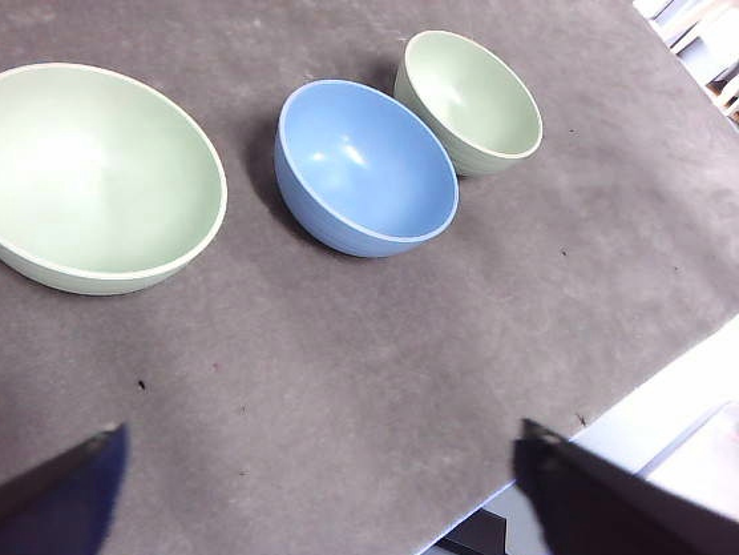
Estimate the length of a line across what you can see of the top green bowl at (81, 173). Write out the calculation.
Real size ≈ 13.6 cm
Edges: (0, 75), (167, 275)
Size in the image = √((167 - 0)² + (275 - 75)²) = 261 px
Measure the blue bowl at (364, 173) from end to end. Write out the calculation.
Real size ≈ 13.5 cm
Edges: (317, 81), (402, 250)
Size in the image = √((402 - 317)² + (250 - 81)²) = 189 px
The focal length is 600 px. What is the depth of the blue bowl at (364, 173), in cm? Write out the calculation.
Depth = focal length × real size / size in the image = 600 × 13.5 / 189 = 42.9 cm
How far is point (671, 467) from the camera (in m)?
0.51
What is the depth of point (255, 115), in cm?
46.5
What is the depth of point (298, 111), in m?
0.41
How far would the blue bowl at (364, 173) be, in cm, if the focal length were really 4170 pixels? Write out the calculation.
Depth = focal length × real size / size in the image = 4170 × 13.5 / 189 = 297.9 cm
